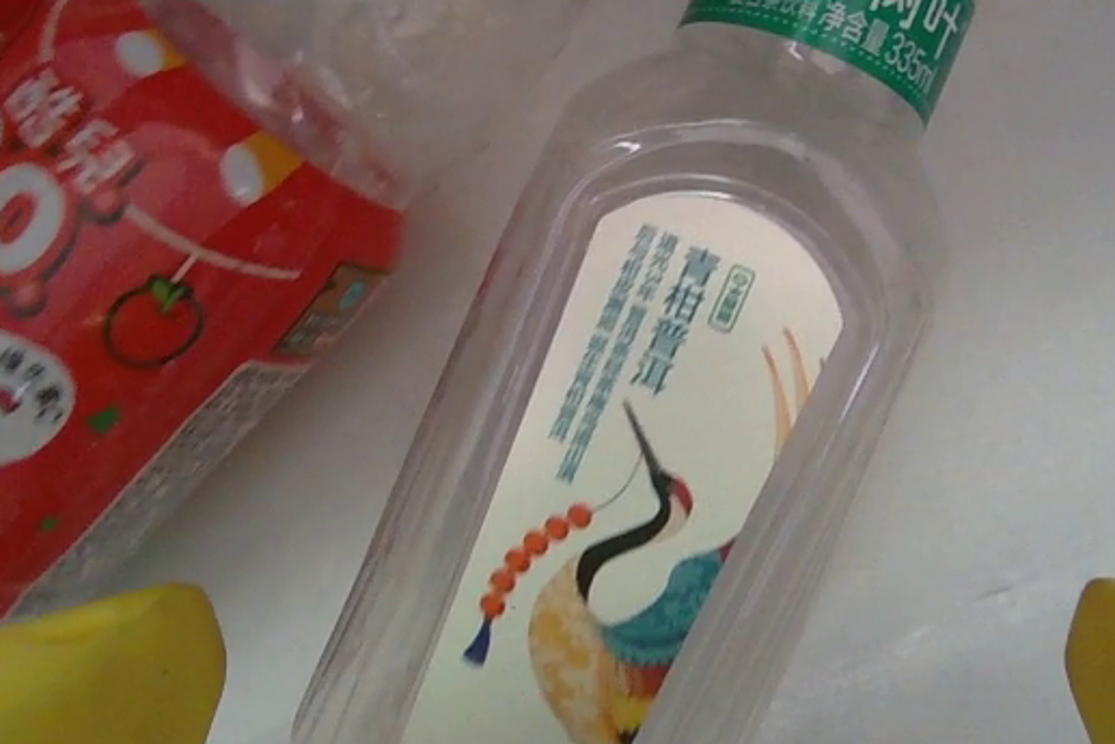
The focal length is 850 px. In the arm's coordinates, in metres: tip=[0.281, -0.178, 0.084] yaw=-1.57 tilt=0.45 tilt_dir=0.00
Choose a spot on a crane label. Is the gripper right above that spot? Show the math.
Crane label: pixel (693, 443)
Going straight down, the gripper lands at: (642, 600)
Offset right in the image ~ 0.007 m
Offset up in the image ~ 0.019 m
Image right, in the arm's axes = (cos(yaw), sin(yaw)) = (cos(-1.57), sin(-1.57)) = (0.001, -1.000)
Image up, in the arm's axes = (-sin(yaw), cos(yaw)) = (1.000, 0.001)
Move = offset right * image right + offset up * image up = 0.007 * (0.001, -1.000) + 0.019 * (1.000, 0.001) = (0.019, -0.007) m
Goal = tip + move = (0.281, -0.178) + (0.019, -0.007) = (0.300, -0.185) m
Distance to move = sqrt(0.019**2 + (-0.007)**2) = 0.02025 m
Lined up (within 0.02 m)? 0.02025 >= 0.02, so no
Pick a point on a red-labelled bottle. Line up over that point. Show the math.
Red-labelled bottle: pixel (111, 335)
Going straight down, the gripper lands at: (642, 600)
Offset right in the image ~ -0.065 m
Offset up in the image ~ 0.033 m
Image right, in the arm's axes = (cos(yaw), sin(yaw)) = (cos(-1.57), sin(-1.57)) = (0.001, -1.000)
Image up, in the arm's axes = (-sin(yaw), cos(yaw)) = (1.000, 0.001)
Move = offset right * image right + offset up * image up = -0.065 * (0.001, -1.000) + 0.033 * (1.000, 0.001) = (0.033, 0.065) m
Goal = tip + move = (0.281, -0.178) + (0.033, 0.065) = (0.314, -0.113) m
Distance to move = sqrt(0.033**2 + 0.065**2) = 0.073 m
Lined up already (within 0.02 m)? 0.073 >= 0.02, so no
